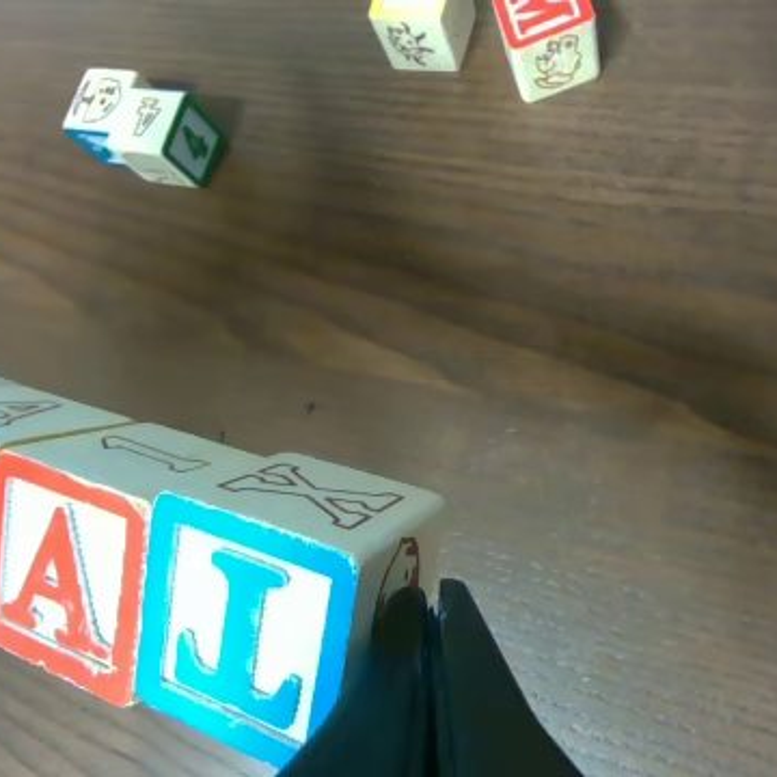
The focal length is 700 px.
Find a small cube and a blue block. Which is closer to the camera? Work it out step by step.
Small cube: at (532, 39), depth ≈ 24.0 cm
Blue block: at (249, 607), depth ≈ 8.5 cm
Compare the depths: 8.5 < 24.0
Closer: blue block
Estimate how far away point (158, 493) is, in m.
0.090
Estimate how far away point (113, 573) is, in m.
0.092
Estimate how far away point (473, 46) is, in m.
0.282
